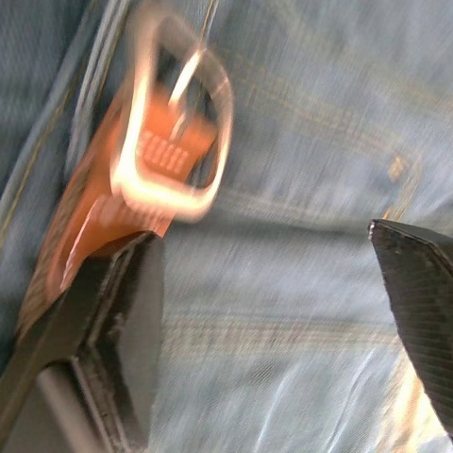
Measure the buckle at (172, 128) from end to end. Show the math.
True span: about 5.2 cm
Opposite edges: (162, 216), (186, 24)
Apparent span = sqrt((186 - 162)^2 + (216 - 24)^2) = 193 px
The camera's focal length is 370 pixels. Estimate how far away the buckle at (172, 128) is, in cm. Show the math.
Distance from the camera = focal length * true span / apparent span = 370 * 5.2 / 193 = 10.0 cm
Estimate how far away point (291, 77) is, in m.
0.13
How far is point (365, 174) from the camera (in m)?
0.17
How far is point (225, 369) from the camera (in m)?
0.14
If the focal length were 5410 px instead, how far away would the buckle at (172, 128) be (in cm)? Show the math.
Distance from the camera = focal length * true span / apparent span = 5410 * 5.2 / 193 = 145.8 cm
